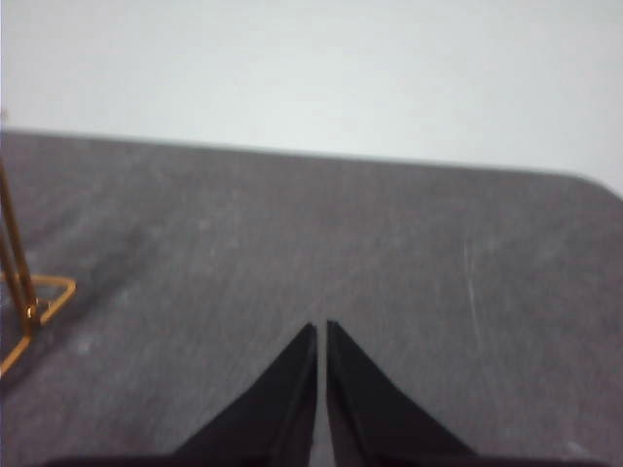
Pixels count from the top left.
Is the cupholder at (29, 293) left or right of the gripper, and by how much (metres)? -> 0.243 m left
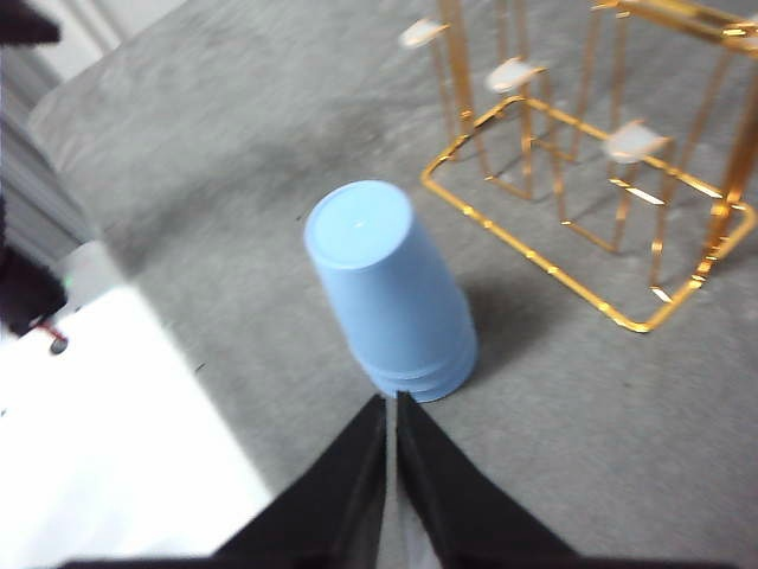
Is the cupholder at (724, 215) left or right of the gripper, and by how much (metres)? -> 0.197 m right
